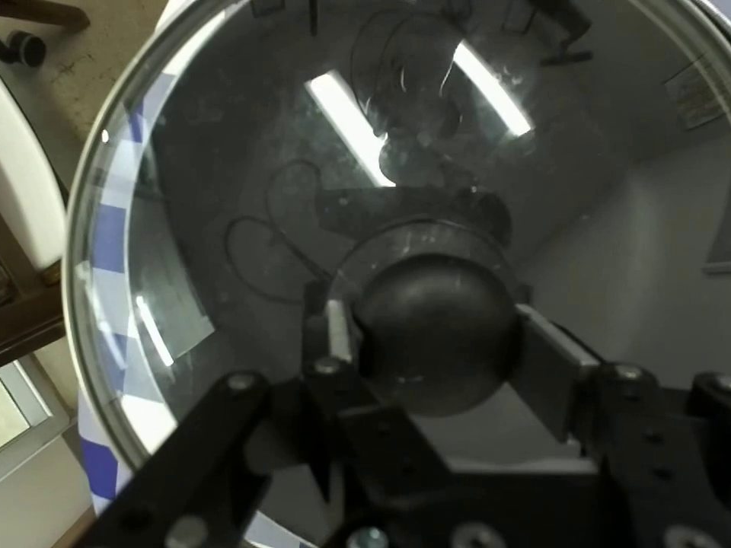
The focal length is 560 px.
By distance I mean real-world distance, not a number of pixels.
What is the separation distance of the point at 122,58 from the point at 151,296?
1.00 metres

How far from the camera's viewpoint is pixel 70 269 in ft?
0.64

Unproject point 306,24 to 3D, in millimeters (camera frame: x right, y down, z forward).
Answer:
(-20, -84, 188)

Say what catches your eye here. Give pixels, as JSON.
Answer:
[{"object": "glass lid", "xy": [430, 153]}]

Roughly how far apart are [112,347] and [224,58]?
0.368ft

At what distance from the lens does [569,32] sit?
0.19m

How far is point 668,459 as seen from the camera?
0.309ft

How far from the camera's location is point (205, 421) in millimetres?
103

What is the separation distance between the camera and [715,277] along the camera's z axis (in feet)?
0.66

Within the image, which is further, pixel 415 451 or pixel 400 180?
pixel 400 180

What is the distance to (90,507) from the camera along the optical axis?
106.3 cm

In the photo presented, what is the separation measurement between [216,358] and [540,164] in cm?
13.4

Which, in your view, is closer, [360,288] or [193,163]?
[360,288]

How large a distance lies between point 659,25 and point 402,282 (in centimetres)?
12.3

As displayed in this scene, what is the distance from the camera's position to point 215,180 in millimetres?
197

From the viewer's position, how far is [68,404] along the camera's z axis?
1.18 metres

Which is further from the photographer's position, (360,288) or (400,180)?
(400,180)

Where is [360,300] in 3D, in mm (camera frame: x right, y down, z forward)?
(-2, 7, 156)
